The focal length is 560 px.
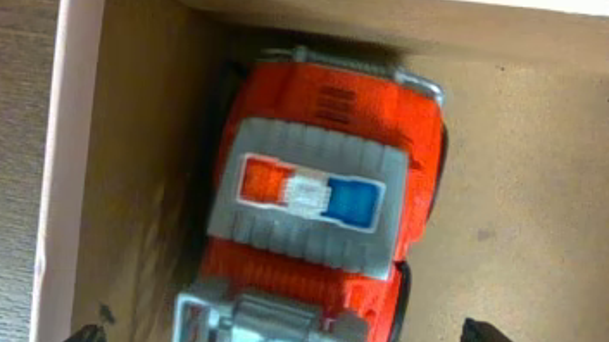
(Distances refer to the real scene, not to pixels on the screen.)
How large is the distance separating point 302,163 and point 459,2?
0.157 ft

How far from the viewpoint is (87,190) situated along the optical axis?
108 mm

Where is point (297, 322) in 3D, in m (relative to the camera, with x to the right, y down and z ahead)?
(-0.002, 0.032, 0.119)

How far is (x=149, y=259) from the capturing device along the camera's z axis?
142 mm

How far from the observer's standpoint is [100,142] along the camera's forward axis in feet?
0.358

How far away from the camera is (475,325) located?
0.092 m

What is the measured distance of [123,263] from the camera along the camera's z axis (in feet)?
0.420

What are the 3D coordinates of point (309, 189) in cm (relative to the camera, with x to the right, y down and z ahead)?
(0.1, 0.4, 12.1)

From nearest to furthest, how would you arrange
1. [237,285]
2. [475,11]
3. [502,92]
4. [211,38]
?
1. [475,11]
2. [237,285]
3. [211,38]
4. [502,92]

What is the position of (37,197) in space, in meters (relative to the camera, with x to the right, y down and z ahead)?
(-0.103, 0.010, 0.209)

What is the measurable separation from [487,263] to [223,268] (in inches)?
3.97

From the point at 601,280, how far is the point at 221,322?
0.437 ft

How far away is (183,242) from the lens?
16.4 cm

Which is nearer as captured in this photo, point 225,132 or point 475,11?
point 475,11

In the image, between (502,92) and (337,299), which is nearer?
(337,299)

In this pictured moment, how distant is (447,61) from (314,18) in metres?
0.063

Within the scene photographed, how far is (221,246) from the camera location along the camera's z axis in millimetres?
129

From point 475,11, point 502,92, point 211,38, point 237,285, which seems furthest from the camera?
point 502,92

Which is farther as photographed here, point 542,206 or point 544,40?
point 542,206

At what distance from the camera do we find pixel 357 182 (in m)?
0.124

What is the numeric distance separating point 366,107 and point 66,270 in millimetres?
82

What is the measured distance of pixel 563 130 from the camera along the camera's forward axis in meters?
0.185

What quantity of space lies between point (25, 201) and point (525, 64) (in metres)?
0.185
